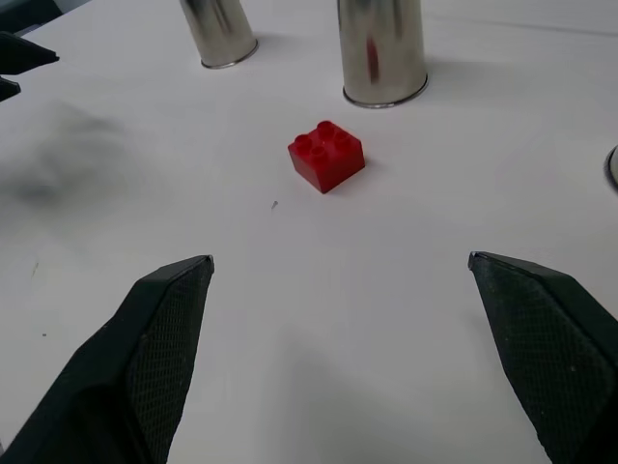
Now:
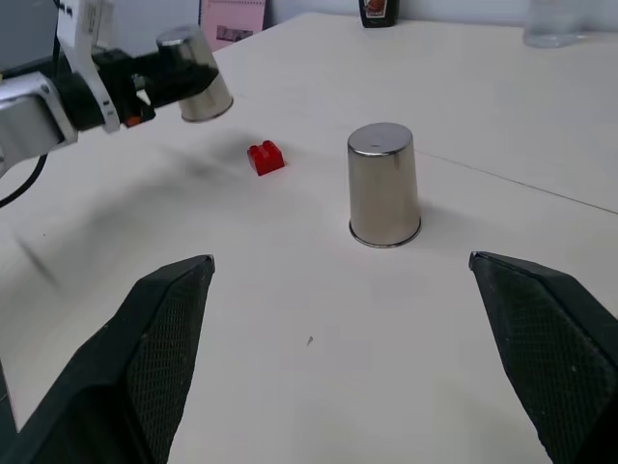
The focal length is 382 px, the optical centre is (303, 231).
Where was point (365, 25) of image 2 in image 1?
out of view
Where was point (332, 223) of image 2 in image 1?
[324, 93]
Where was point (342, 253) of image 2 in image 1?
[335, 120]
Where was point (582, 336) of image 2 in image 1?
on the gripper
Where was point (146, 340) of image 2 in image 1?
on the gripper
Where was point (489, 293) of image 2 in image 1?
on the gripper
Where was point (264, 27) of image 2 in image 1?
out of view
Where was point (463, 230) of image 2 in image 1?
[480, 79]
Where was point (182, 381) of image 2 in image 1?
on the gripper
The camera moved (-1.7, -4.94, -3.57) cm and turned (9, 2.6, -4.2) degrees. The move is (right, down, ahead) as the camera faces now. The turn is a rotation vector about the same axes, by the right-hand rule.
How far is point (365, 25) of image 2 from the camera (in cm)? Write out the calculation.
Same point in image 1: out of view, so can't triangulate
Depth ≈ 74.1 cm
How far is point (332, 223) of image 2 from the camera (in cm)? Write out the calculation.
Same point in image 1: (324, 93)
Lens distortion: small
Without the rotation = (324, 93) rotated by (-9, -2.6, 4.2) degrees = (314, 159)
Parallax in y = 159 - 223 = -64 px
Pixels from centre = 159 - 231 = -72 px
Depth = (focal length · move down - pixels from centre · move ahead) / parallax = (382 · (-4.94) - (-72) · (-3.57)) / (-64) = (-1887.08 - 257.04) / (-64) = -2144.12 / (-64) = 33.5 cm
